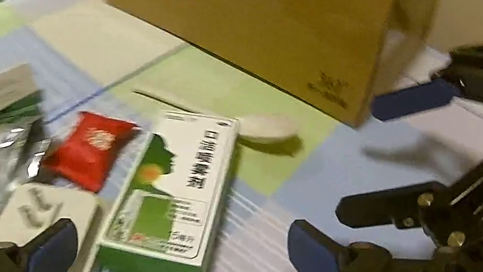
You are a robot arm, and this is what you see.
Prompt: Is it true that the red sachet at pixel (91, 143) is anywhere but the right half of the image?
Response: yes

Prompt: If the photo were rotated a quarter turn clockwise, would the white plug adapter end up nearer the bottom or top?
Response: top

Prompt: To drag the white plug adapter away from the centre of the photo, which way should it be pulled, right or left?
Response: left

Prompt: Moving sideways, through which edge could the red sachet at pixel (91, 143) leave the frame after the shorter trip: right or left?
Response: left

